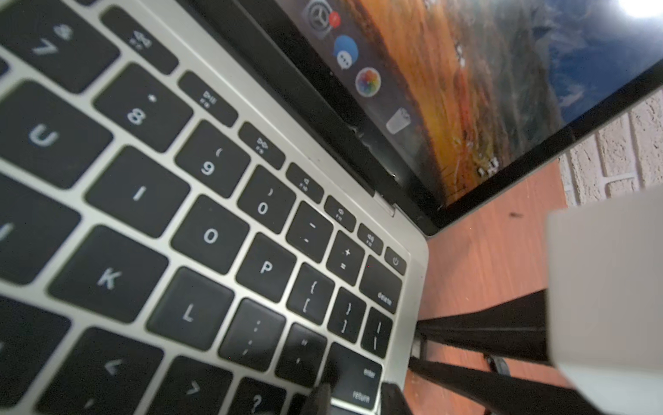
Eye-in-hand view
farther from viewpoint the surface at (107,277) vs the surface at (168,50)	surface at (168,50)
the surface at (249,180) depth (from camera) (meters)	0.100
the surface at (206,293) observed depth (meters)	0.084
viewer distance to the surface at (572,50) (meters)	0.098
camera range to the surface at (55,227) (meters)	0.069
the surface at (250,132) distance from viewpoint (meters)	0.104
